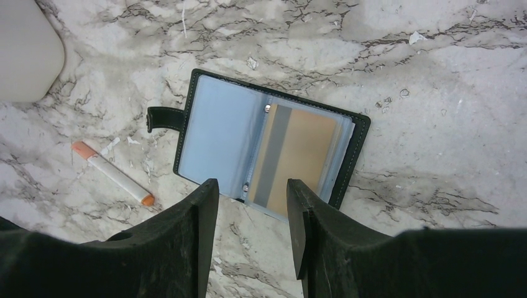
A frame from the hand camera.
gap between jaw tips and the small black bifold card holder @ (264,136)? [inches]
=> Close to 3.1 inches.
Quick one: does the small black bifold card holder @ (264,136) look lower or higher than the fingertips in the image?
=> In the image, the small black bifold card holder @ (264,136) appears higher than the fingertips.
